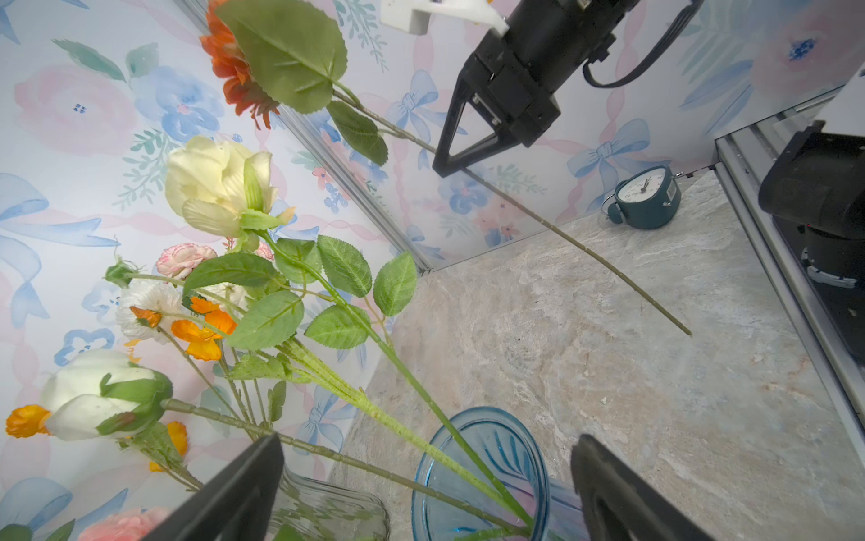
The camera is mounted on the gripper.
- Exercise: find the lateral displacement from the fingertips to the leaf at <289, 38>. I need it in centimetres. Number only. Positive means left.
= 8.3
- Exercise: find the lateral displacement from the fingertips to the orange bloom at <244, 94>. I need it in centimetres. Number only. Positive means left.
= 13.1
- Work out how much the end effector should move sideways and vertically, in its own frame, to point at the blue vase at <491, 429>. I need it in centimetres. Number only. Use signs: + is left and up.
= (-4.8, -10.8)
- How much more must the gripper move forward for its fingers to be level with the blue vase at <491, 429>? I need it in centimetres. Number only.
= 8.9
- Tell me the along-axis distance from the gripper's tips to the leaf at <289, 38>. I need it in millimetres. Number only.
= 163
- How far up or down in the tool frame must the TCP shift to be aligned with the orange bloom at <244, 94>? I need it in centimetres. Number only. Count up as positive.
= 9.9
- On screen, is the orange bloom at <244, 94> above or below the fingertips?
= above
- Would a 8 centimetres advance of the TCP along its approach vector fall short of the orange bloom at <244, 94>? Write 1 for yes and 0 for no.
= 1
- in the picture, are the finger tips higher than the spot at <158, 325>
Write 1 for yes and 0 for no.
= 0
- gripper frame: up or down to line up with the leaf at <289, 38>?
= up
